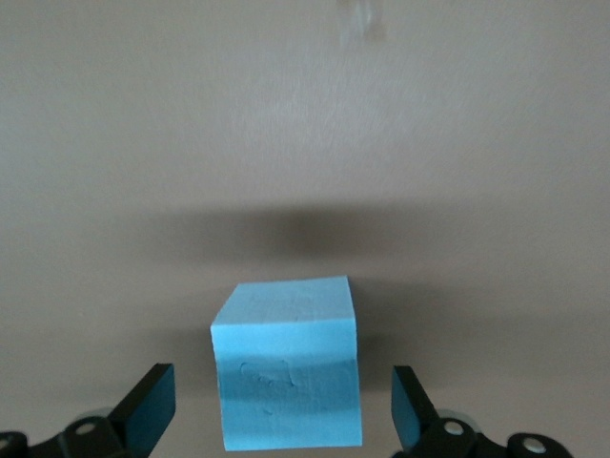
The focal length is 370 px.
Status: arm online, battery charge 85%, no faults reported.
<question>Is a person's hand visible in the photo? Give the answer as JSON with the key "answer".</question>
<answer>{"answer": "no"}</answer>
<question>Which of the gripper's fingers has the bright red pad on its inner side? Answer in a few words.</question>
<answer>Neither; the pads are blue.</answer>
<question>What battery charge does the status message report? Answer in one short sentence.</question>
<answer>The battery charge is 85%.</answer>
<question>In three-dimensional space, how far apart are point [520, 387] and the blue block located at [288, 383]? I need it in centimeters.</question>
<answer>15.4 cm</answer>
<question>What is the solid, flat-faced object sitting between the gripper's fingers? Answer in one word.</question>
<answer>Block</answer>
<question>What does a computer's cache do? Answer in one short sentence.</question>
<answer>It keeps recently or often used data close at hand so it can be fetched faster.</answer>
